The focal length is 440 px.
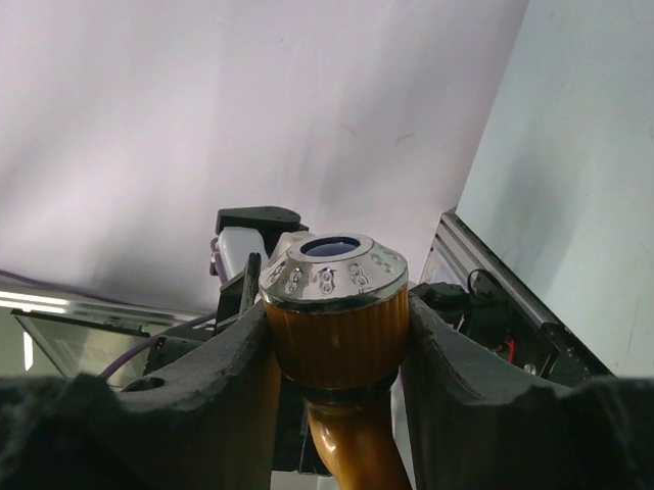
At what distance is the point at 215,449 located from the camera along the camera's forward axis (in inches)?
2.97

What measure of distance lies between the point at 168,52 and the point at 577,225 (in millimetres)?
629

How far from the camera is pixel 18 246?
807mm

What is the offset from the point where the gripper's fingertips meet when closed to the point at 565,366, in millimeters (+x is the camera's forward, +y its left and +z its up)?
(293, -242, -108)

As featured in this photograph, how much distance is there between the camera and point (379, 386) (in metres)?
0.112

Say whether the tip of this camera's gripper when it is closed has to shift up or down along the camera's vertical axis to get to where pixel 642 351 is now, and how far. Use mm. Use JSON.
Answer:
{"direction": "down", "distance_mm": 73}

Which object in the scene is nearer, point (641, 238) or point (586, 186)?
point (641, 238)

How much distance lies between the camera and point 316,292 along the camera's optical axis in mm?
102

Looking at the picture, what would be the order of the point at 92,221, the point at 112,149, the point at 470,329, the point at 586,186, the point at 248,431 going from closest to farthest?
the point at 248,431 → the point at 586,186 → the point at 470,329 → the point at 112,149 → the point at 92,221

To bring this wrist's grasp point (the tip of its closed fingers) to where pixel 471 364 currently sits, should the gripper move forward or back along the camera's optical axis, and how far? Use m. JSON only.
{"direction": "back", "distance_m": 0.068}

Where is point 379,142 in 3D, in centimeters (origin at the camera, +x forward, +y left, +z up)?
(76.4, -9.2, 17.9)

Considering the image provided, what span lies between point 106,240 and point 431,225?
0.601 metres

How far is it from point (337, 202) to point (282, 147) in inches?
5.49

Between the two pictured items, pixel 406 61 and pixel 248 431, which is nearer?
pixel 248 431

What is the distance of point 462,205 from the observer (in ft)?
2.472

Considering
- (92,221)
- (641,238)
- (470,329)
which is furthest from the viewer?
(92,221)

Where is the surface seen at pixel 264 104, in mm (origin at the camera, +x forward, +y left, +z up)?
(728, 103, 232)

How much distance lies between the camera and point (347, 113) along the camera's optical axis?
0.742 m

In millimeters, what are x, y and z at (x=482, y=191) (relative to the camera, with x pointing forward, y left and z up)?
(689, -248, 85)

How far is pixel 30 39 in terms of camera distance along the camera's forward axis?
26.48 inches

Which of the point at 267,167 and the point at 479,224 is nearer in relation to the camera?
the point at 479,224

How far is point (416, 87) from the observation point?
72.9 centimetres

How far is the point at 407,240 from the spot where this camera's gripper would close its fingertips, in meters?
0.712

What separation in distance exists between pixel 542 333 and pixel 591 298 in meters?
0.071

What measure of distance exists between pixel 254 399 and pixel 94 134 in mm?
759

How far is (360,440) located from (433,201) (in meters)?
0.738

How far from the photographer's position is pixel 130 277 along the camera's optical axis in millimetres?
845
